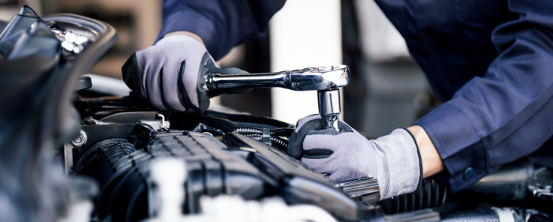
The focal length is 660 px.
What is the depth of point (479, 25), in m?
1.081
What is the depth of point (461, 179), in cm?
89.4
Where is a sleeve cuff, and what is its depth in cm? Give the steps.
Location: (456, 145)
Opposite edges: (438, 106), (473, 182)
Apparent span = sqrt((473 - 438)**2 + (182 - 106)**2) = 84 px
Real span ~ 11.5 cm
Distance = focal length * real span / apparent span = 660 * 11.5 / 84 = 90.4 cm
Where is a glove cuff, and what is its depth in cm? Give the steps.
Location: (398, 163)
Opposite edges: (396, 129), (398, 194)
Apparent span = sqrt((398 - 396)**2 + (194 - 129)**2) = 65 px
Real span ~ 8.3 cm
Distance = focal length * real span / apparent span = 660 * 8.3 / 65 = 84.3 cm
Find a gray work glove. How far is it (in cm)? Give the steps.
Location: (358, 155)
Opposite edges: (290, 137), (421, 172)
Apparent span = sqrt((421 - 290)**2 + (172 - 137)**2) = 136 px
Real span ~ 16.1 cm
Distance = focal length * real span / apparent span = 660 * 16.1 / 136 = 78.1 cm
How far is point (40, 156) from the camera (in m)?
0.494
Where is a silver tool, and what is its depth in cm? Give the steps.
Location: (293, 82)
Opposite edges: (204, 76), (347, 85)
Apparent span = sqrt((347 - 204)**2 + (85 - 76)**2) = 143 px
Real span ~ 16.4 cm
Distance = focal length * real span / apparent span = 660 * 16.4 / 143 = 75.7 cm
